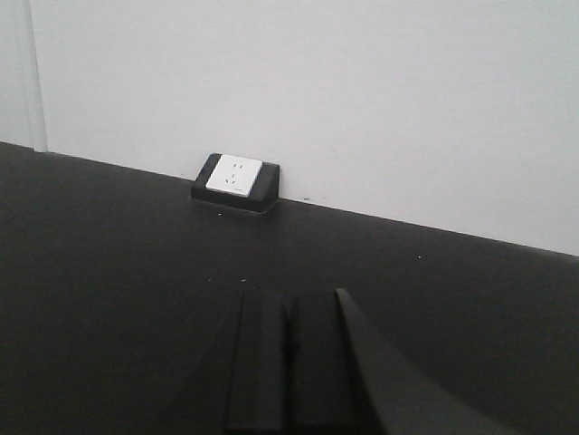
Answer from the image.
From the viewpoint of this shot, is the socket box seen at (235,179) under 39 centimeters away?
No
How far does pixel (381,377) lie from the point of view of this shot in cm?
8
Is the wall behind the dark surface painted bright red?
No, the wall is a plain white or pale grey.
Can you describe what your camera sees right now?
I see a wide, dark, mostly bare surface that meets a plain pale wall at the back. A black box with a white power outlet plate on its slanted face sits near the wall, left of centre. Dark gripper fingers reach up into view from the bottom of the picture.
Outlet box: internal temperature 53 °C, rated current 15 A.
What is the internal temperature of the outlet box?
53 °C
